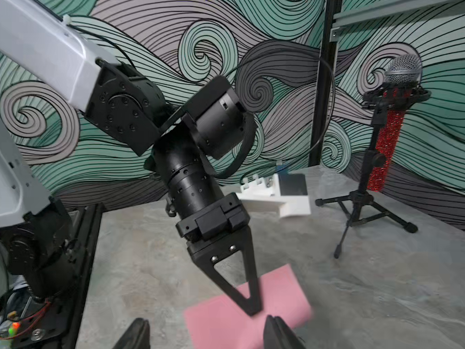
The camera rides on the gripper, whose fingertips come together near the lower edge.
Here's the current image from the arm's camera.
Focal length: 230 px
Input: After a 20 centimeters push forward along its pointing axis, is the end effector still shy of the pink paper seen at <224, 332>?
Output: No
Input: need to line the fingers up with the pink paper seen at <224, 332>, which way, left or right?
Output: Right
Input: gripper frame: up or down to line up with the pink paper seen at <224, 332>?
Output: Down
